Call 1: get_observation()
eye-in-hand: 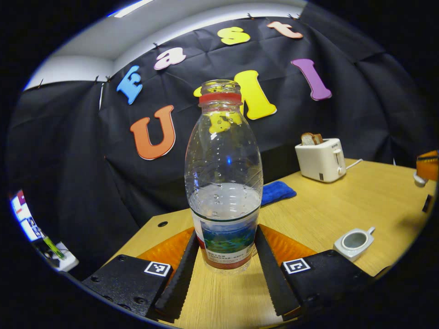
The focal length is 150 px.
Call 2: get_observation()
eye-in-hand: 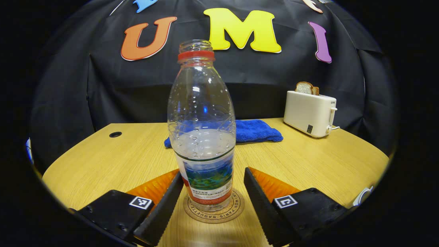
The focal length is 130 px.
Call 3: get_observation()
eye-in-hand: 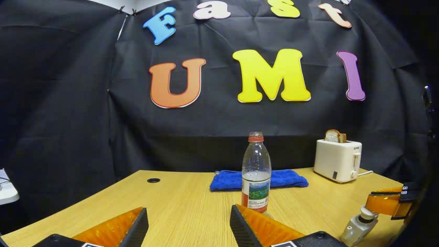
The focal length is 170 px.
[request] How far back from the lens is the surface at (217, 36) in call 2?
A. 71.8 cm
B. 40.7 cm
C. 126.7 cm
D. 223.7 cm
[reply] B
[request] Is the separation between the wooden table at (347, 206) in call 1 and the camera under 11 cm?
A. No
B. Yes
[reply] A
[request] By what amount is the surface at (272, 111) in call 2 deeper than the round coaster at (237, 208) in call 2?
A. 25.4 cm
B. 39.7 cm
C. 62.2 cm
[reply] B
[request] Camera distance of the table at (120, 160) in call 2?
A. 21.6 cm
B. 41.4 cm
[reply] A
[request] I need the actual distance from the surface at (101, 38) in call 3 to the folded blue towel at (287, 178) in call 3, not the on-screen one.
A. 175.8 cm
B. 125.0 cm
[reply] B
